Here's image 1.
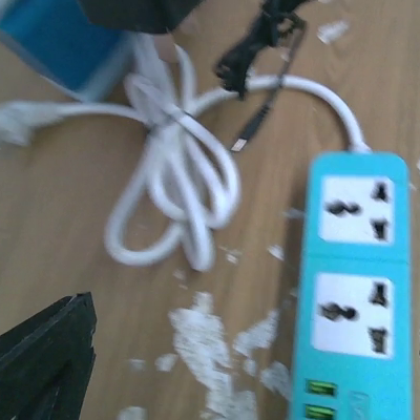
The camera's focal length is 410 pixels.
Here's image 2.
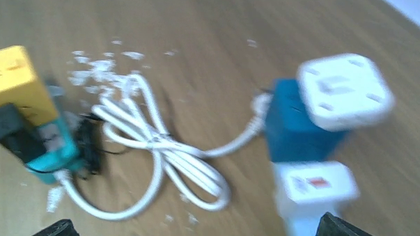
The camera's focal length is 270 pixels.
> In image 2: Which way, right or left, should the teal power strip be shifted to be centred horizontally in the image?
Right
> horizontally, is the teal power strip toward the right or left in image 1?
Right
